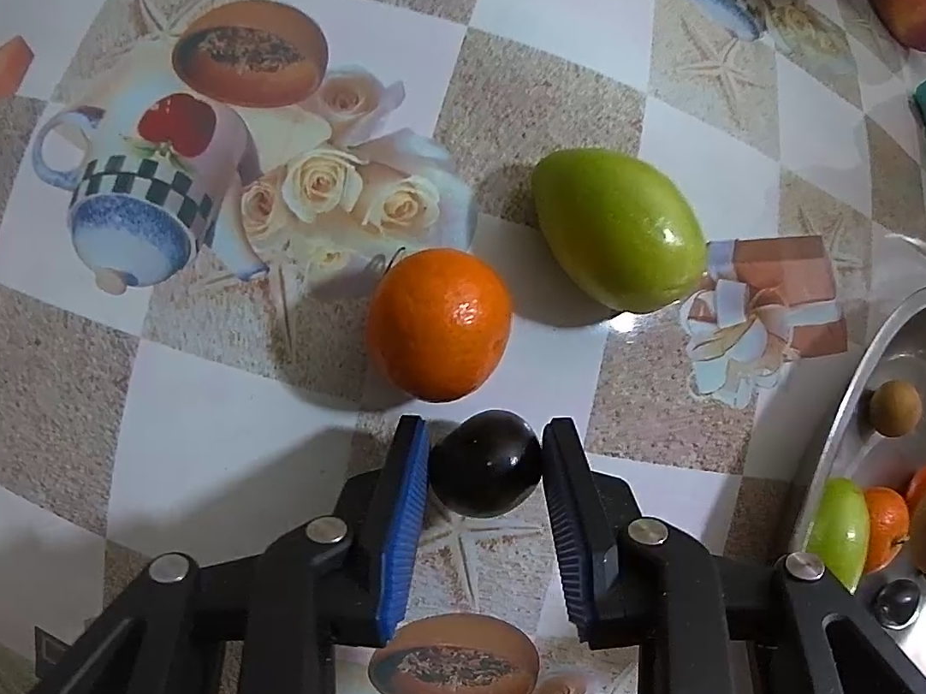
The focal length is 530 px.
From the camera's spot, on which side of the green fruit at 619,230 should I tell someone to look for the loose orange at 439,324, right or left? left
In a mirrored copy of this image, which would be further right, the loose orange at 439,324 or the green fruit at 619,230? the loose orange
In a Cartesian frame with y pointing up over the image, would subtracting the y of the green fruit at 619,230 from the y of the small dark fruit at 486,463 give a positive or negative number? negative
